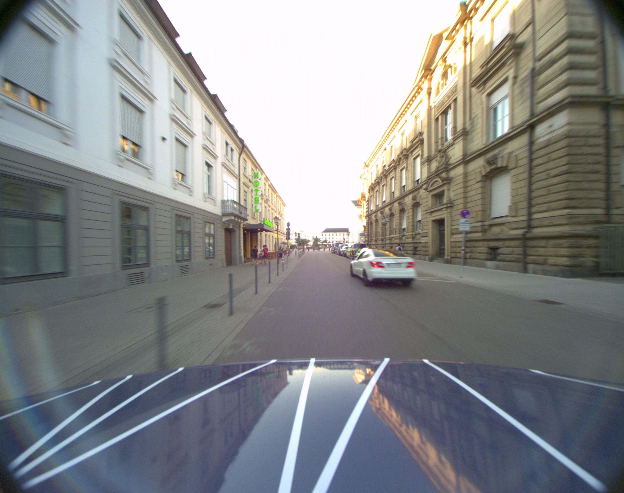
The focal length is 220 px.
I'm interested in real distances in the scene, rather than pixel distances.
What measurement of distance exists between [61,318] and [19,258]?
2.43 meters

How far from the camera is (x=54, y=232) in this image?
19.7 ft

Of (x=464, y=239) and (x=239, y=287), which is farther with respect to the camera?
(x=464, y=239)

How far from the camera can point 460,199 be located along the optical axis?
15.7 metres

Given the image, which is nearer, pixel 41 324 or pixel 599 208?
pixel 41 324

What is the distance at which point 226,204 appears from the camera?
1634 cm

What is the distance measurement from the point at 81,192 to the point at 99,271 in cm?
242

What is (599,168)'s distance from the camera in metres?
9.00

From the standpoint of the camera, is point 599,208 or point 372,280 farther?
point 599,208

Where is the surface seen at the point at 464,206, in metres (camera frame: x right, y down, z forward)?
(10.47, -2.91, 15.16)

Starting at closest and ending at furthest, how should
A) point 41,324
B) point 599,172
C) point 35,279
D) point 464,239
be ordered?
point 41,324 < point 35,279 < point 599,172 < point 464,239

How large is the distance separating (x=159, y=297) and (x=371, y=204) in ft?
126

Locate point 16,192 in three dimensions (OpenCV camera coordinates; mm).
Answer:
(-7859, -1494, 5795)

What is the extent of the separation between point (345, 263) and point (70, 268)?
55.0 feet

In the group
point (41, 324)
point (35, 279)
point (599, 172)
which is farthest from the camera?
point (599, 172)

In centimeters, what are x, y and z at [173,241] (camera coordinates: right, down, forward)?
(-679, -38, 1069)

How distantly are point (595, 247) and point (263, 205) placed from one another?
91.0ft

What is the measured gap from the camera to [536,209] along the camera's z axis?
33.8 ft

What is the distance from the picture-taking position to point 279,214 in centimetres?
4257

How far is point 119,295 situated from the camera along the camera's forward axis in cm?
752

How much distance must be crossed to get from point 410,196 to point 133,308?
25011mm

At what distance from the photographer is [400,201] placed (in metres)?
26.9

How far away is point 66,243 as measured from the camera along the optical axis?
239 inches
